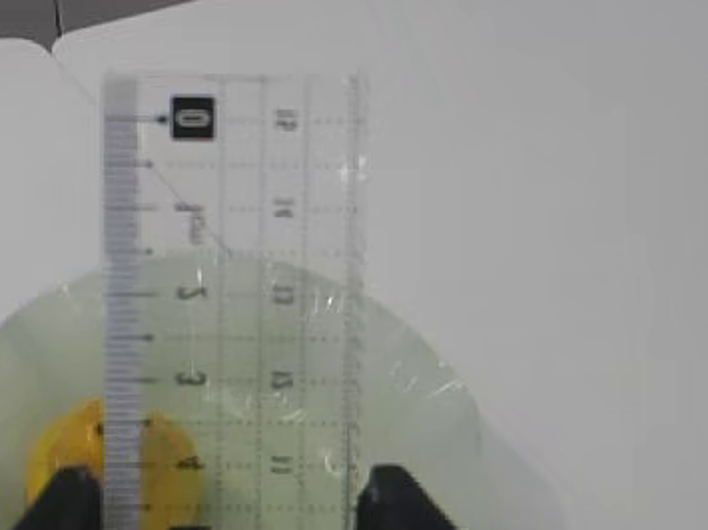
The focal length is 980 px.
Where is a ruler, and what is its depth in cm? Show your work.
Position in the image: (232, 170)
Endpoints: (106, 441), (357, 438)
Span in the image = √((357 - 106)² + (441 - 438)²) = 251 px
Physical span ≈ 3.3 cm
Depth = focal length · physical span / span in the image = 980 · 3.3 / 251 = 12.9 cm
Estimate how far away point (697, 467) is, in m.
0.446
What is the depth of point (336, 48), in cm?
74.1
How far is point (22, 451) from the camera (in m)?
0.408
